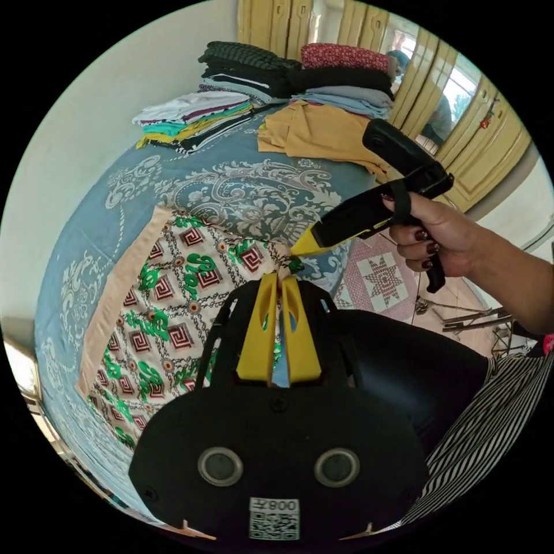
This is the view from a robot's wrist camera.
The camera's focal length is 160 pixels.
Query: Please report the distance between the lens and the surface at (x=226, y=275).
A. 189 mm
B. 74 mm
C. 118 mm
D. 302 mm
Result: D. 302 mm
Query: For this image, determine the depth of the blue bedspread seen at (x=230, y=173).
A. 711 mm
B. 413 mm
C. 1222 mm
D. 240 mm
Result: B. 413 mm
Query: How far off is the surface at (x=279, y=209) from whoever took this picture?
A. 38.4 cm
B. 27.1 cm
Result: A. 38.4 cm
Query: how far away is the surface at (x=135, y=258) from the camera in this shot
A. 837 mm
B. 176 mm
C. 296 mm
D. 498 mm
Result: C. 296 mm
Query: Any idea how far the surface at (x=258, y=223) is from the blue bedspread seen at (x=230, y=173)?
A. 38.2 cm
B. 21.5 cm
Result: B. 21.5 cm
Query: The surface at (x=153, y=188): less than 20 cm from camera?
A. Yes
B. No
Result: B. No
